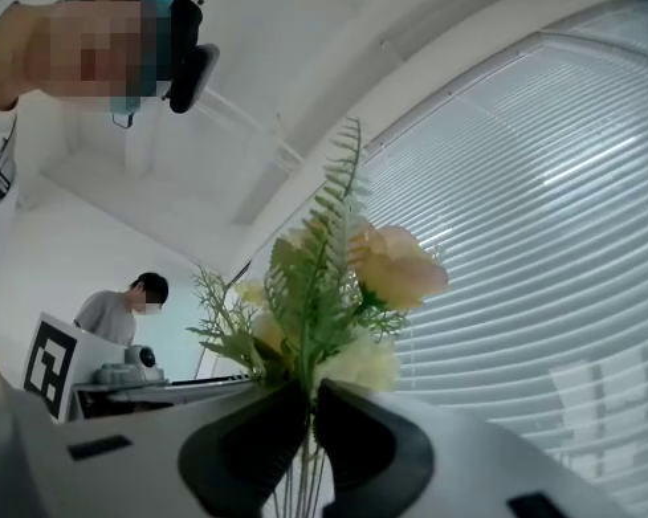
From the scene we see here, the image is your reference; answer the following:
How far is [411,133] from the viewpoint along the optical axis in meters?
0.73

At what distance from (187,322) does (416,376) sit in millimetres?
2415

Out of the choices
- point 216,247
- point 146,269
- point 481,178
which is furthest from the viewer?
point 216,247

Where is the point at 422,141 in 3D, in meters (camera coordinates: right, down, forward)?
(0.353, -0.437, 0.646)

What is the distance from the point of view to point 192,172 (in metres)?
2.26

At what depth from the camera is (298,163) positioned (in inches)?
88.09

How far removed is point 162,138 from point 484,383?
122.43 inches

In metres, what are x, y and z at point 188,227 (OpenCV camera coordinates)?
(-1.858, -0.476, 2.474)

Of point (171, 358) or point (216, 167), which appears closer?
point (171, 358)

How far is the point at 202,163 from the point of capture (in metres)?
2.17

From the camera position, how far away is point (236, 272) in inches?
83.89

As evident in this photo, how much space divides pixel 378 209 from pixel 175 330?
7.678 ft

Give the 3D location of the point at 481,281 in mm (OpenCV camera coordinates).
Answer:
(267, 32, 287)

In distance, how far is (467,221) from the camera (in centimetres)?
36.6

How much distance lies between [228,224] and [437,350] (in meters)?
3.15

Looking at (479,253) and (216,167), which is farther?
(216,167)

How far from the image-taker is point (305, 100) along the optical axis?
1648 mm

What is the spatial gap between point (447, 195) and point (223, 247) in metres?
2.83

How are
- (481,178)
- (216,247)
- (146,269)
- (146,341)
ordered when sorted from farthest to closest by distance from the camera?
(216,247)
(146,269)
(146,341)
(481,178)

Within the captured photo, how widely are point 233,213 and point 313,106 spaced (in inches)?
73.88

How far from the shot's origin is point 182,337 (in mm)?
1822

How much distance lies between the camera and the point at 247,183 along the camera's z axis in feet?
8.10

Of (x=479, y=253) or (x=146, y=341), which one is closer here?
(x=479, y=253)
